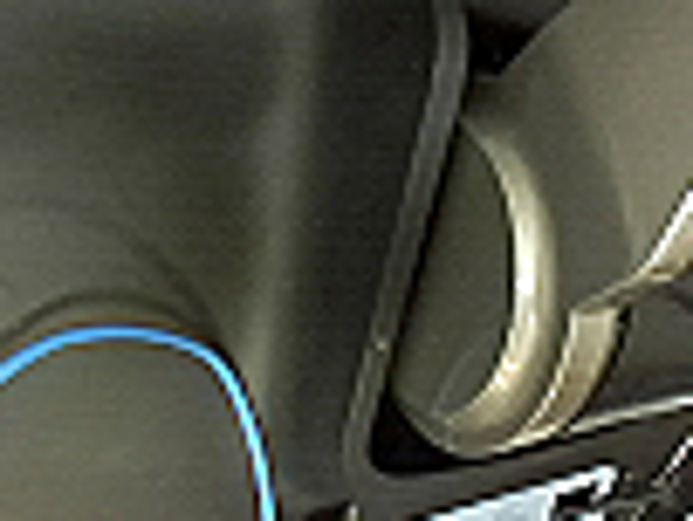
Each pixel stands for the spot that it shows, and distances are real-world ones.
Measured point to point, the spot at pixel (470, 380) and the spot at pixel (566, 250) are 5.4 cm apart.
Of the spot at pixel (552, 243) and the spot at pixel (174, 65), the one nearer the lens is the spot at pixel (552, 243).
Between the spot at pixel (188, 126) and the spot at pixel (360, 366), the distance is 9.7 cm.
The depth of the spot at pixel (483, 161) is 18.0 cm.
